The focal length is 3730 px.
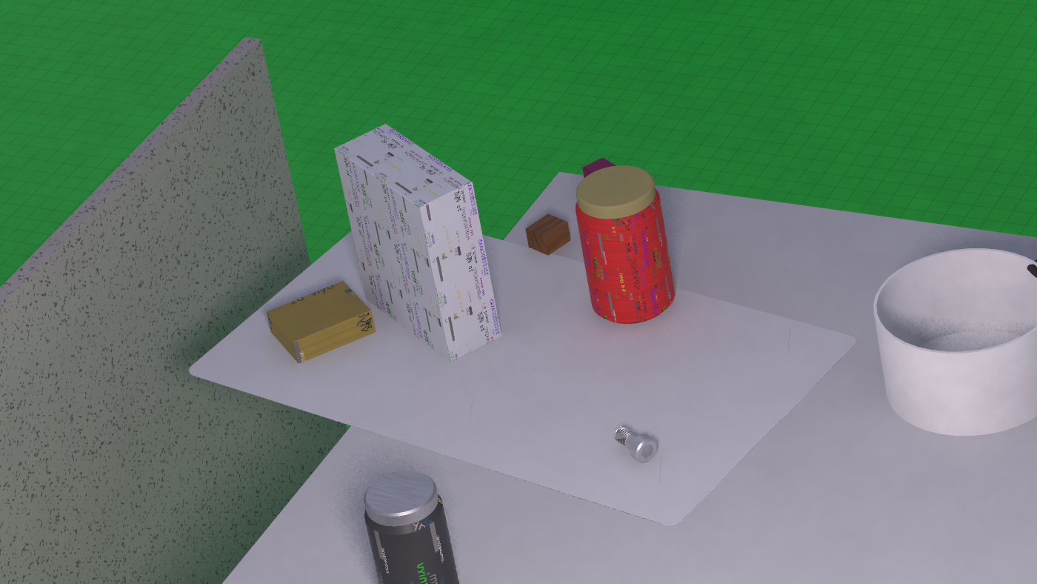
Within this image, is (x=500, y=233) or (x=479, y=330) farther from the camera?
(x=500, y=233)

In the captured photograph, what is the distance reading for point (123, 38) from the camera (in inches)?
238.62

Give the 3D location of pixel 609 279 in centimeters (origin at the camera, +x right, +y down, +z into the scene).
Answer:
(8.8, -1.2, 363.3)

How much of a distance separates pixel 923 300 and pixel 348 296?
588 millimetres

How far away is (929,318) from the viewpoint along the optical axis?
3545mm

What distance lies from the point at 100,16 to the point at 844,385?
2.845m

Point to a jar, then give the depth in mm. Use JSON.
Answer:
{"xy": [409, 531], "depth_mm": 3261}

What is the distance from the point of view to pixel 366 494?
3283mm

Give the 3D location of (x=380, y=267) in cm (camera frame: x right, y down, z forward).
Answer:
(-13.7, -2.4, 370.3)

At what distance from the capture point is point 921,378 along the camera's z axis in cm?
341.2

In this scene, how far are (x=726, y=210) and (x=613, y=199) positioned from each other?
0.244 meters

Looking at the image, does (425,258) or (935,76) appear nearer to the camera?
(425,258)

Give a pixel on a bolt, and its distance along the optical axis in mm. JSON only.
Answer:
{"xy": [636, 444], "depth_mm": 3460}

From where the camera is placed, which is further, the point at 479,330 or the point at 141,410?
the point at 141,410

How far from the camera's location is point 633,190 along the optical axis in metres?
3.605

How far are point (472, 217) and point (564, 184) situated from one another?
1.031ft

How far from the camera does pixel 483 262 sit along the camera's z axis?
362.8cm

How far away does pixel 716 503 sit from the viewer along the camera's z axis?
3.404 m

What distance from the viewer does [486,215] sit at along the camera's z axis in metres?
5.451
